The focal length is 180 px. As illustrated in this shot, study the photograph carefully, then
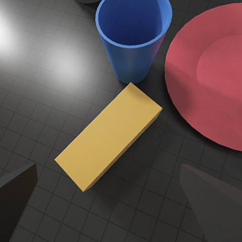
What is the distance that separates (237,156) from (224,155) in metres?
0.016

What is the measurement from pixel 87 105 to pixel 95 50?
0.335ft

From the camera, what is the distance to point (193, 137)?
275mm

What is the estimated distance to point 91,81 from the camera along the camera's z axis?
0.302 m

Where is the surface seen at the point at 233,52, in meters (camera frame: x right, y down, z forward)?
(0.175, -0.108, 0.299)

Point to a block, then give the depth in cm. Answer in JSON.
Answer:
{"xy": [108, 136], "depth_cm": 22.5}

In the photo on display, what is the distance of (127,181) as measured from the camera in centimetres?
26.4

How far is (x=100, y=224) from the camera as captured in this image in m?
0.252

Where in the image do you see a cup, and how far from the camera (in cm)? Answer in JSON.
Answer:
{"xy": [132, 30], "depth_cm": 26.1}

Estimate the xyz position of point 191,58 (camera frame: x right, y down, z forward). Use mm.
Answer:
(111, -98, 295)

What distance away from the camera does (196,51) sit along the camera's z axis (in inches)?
11.75

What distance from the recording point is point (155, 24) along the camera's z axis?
232 mm

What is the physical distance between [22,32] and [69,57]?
0.376 ft

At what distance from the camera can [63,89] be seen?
30.1 centimetres

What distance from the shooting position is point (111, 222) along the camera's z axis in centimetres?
25.3

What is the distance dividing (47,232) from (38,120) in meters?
0.170

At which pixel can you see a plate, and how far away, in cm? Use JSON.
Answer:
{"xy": [223, 75], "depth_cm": 29.1}
